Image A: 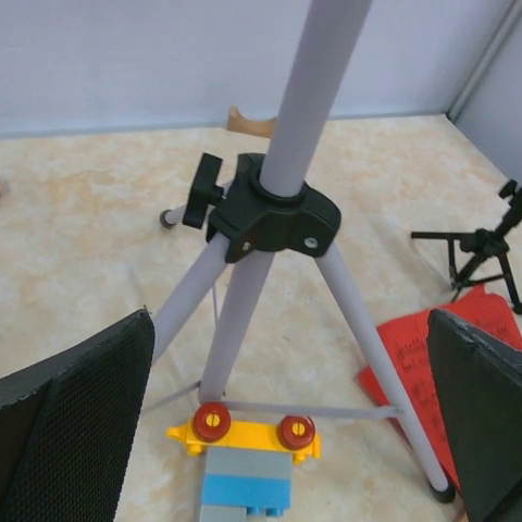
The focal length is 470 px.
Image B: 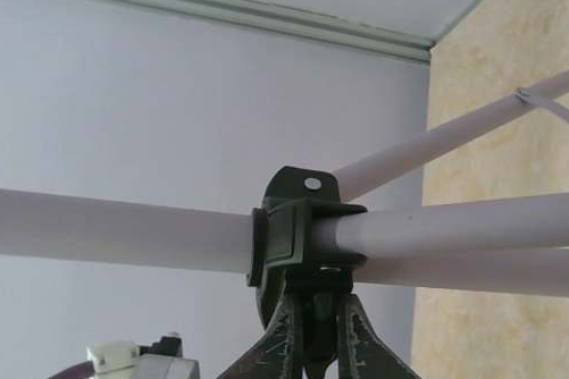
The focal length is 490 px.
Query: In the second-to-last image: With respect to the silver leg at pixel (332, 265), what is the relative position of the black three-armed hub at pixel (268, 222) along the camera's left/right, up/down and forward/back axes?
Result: 1.2 inches left; 0.8 inches up; 1.1 inches back.
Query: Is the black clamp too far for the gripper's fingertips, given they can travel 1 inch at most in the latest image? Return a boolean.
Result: False
